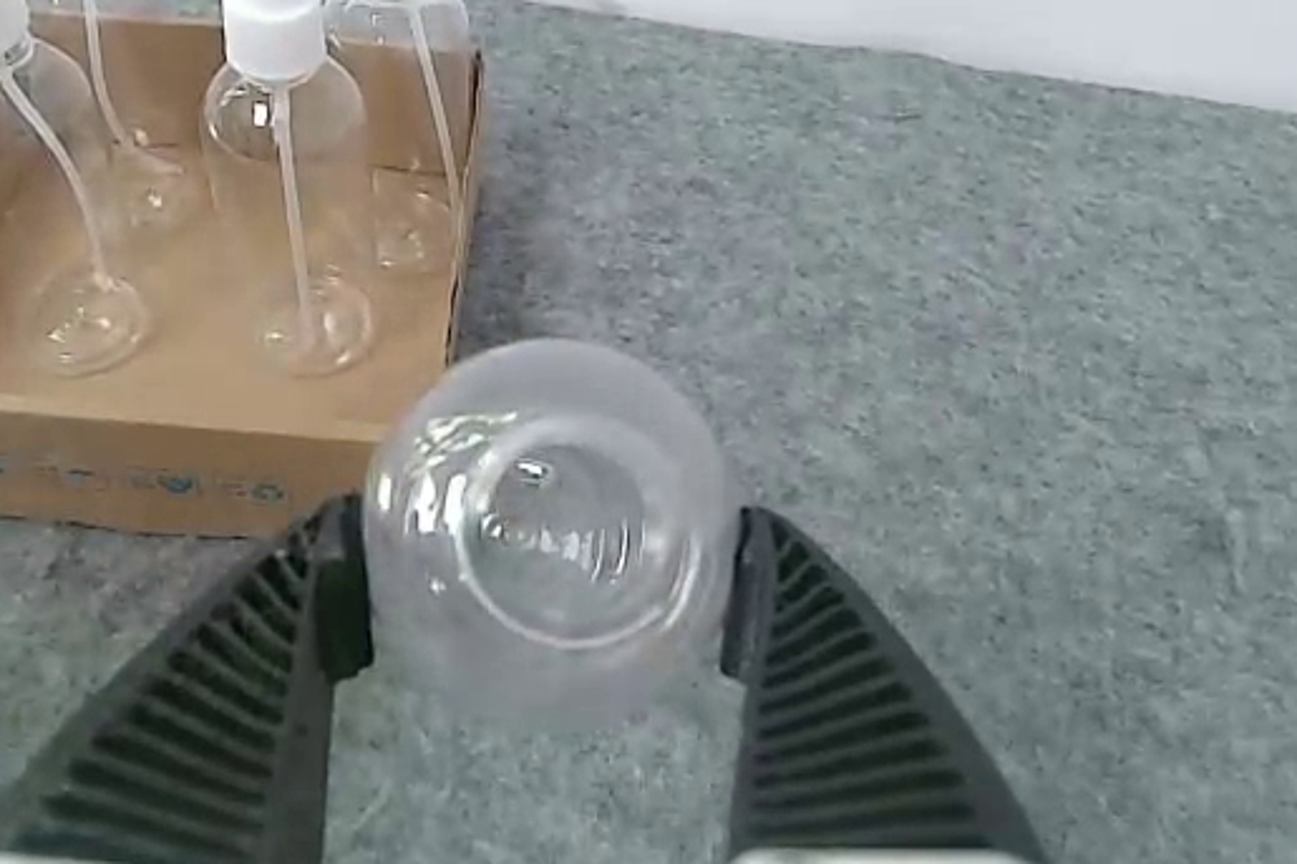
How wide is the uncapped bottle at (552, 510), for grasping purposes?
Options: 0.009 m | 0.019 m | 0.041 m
0.041 m
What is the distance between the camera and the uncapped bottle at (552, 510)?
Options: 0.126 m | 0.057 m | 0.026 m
0.126 m
